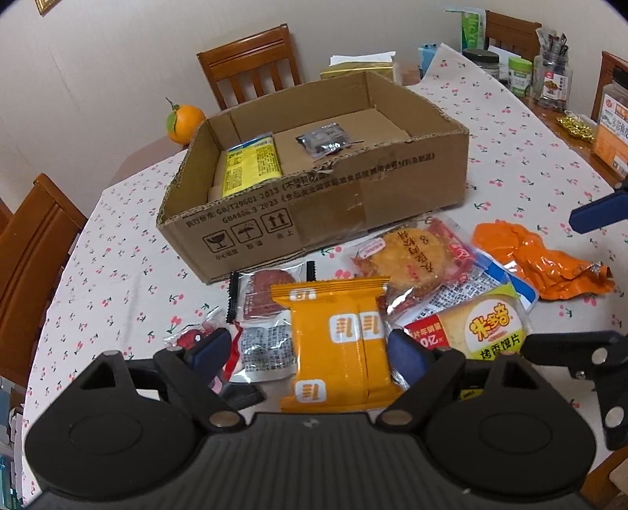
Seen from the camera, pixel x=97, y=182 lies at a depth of 122.8 centimeters.
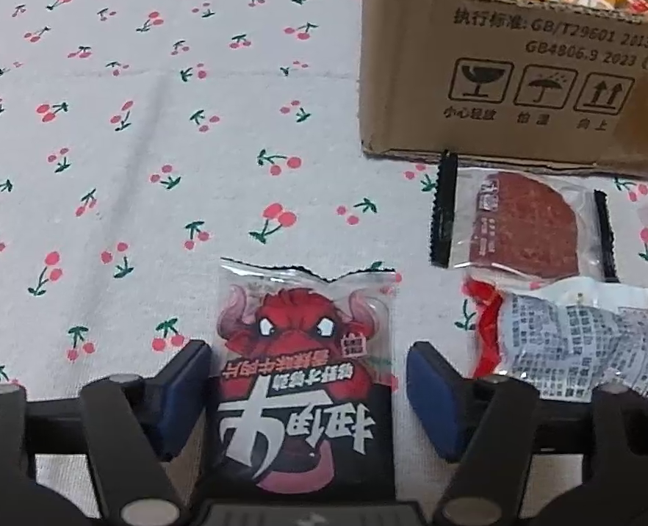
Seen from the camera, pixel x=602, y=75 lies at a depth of 16.3 centimeters.
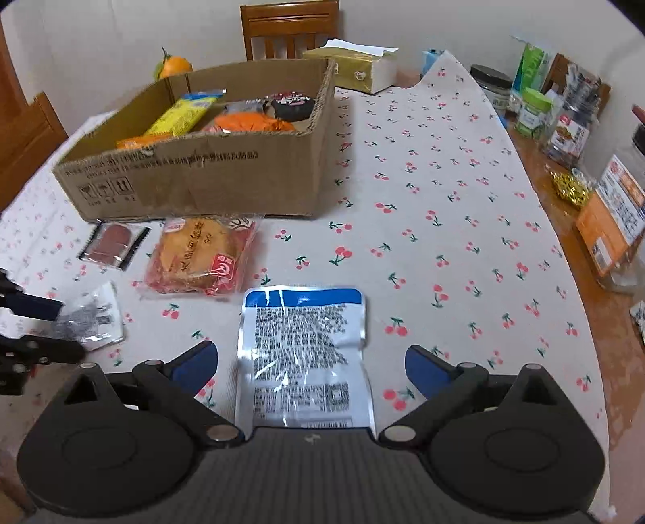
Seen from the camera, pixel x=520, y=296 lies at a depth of 18.5 centimeters.
